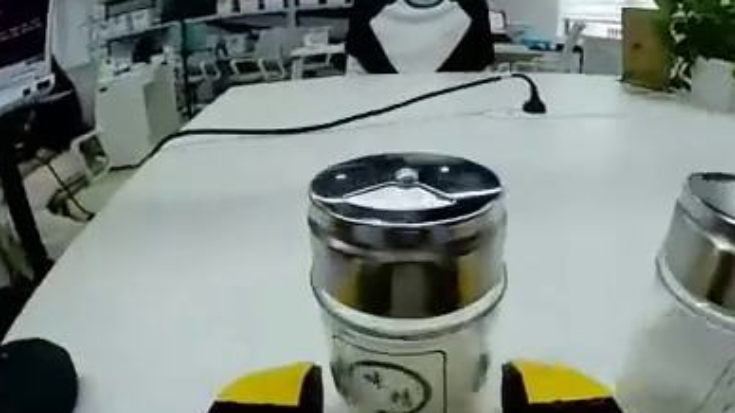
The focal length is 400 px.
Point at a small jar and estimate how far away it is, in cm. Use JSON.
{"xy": [406, 224], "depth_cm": 7.4}
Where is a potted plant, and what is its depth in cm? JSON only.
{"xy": [720, 33], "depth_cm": 72.4}
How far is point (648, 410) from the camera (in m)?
0.092
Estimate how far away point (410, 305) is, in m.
0.078
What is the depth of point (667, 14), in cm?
87.1
